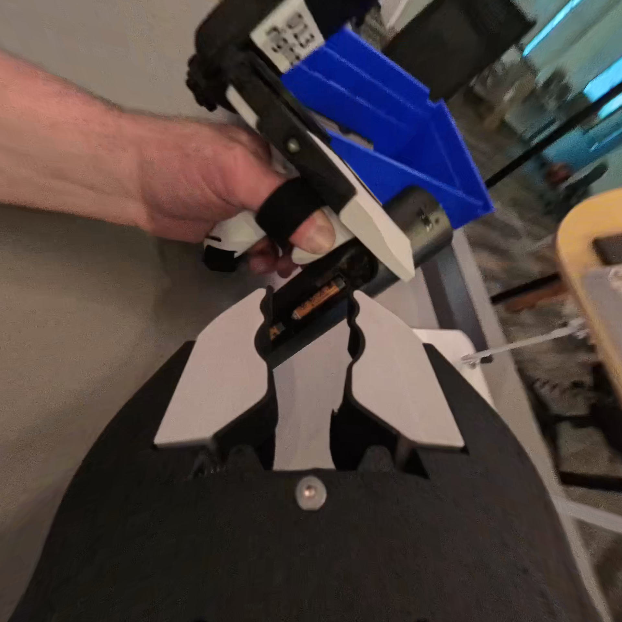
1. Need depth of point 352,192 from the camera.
Roughly 4.9 inches
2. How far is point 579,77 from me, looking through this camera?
Roughly 165.5 inches
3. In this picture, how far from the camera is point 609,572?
Roughly 68.1 inches
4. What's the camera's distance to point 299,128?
Roughly 4.6 inches
